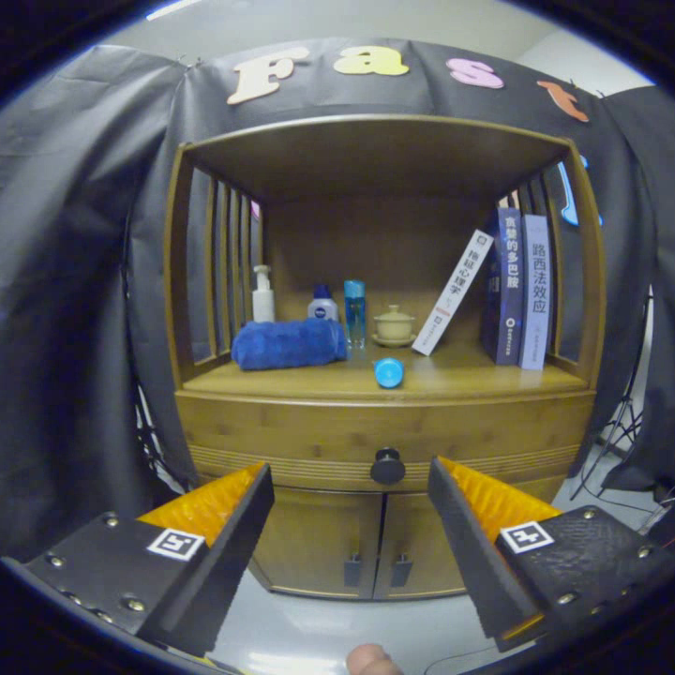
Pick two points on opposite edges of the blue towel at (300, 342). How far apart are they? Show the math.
True size ≈ 16.9 cm
Edges: (232, 347), (346, 340)
Apparent size = √((346 − 232)² + (347 − 340)²) = 114 px
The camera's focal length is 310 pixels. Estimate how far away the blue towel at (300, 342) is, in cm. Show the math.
Distance from the camera = focal length × true size ÷ apparent size = 310 × 16.9 ÷ 114 = 46.0 cm
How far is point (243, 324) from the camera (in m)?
0.556
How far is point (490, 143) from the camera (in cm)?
30.7
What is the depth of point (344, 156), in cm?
39.3
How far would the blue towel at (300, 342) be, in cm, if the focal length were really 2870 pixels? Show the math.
Distance from the camera = focal length × true size ÷ apparent size = 2870 × 16.9 ÷ 114 = 425.5 cm
